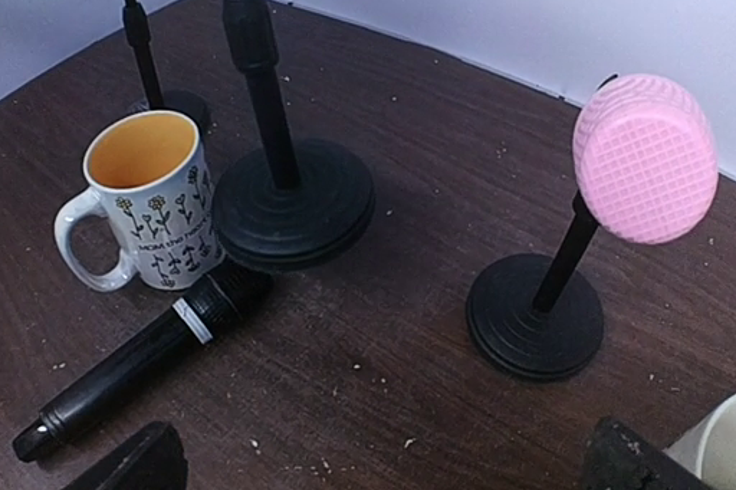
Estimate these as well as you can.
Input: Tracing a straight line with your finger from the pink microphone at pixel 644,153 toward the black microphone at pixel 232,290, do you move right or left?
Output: left
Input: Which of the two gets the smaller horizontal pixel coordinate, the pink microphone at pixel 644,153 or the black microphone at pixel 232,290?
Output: the black microphone
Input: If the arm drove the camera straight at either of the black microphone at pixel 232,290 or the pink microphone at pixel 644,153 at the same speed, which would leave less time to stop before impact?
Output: the pink microphone
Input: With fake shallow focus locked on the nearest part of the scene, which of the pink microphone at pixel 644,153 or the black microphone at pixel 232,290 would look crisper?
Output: the pink microphone
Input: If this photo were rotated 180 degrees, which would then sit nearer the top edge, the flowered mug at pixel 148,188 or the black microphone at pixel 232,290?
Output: the black microphone
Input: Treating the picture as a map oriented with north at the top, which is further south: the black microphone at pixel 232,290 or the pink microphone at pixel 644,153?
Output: the black microphone
